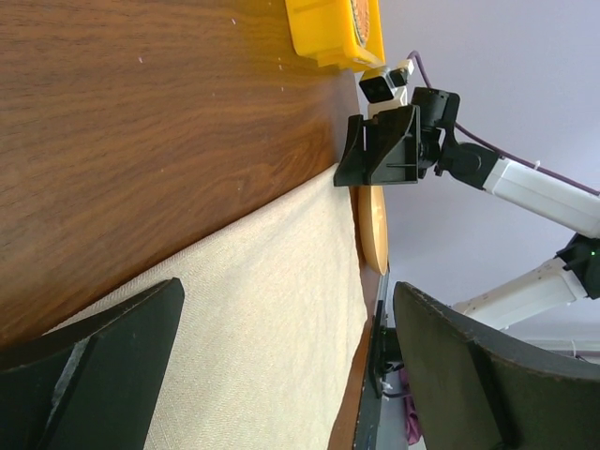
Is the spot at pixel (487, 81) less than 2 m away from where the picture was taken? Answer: yes
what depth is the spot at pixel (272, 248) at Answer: ~0.271 m
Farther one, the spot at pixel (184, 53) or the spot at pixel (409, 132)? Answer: the spot at pixel (409, 132)
